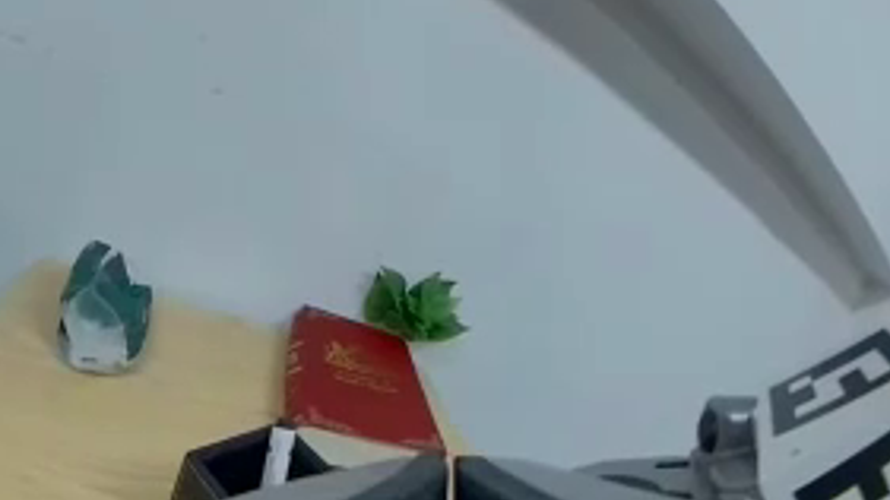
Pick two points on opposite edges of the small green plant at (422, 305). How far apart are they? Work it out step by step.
Real size: about 15.3 cm
Endpoints: (365, 305), (457, 305)
Size in the image = 457 - 365 = 92 px
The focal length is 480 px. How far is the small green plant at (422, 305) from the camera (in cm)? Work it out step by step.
Depth = focal length * real size / size in the image = 480 * 15.3 / 92 = 79.8 cm
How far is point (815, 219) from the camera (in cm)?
123.9
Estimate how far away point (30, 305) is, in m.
0.440
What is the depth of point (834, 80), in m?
0.836
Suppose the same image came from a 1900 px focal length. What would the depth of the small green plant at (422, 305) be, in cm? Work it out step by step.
Depth = focal length * real size / size in the image = 1900 * 15.3 / 92 = 316.0 cm
